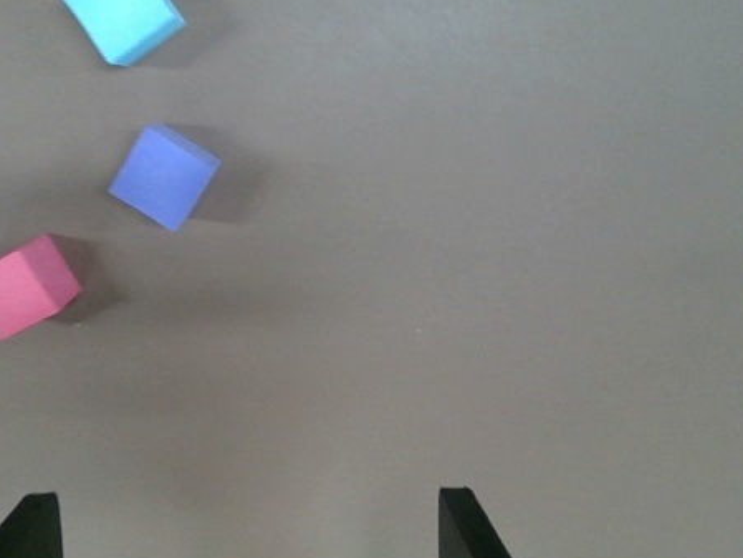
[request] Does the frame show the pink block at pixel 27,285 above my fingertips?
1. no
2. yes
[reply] 2. yes
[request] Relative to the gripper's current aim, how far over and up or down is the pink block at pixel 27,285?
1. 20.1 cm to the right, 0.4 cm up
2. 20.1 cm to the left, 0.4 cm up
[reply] 2. 20.1 cm to the left, 0.4 cm up
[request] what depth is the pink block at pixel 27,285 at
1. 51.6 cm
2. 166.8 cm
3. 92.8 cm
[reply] 1. 51.6 cm
